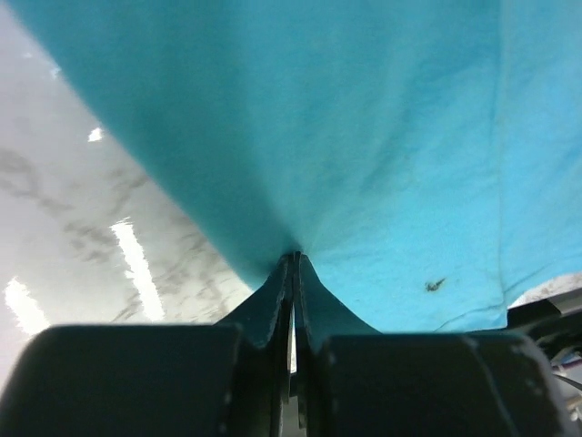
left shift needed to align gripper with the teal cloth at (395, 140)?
nope
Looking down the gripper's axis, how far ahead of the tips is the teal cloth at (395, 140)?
Still 1.0 inches.
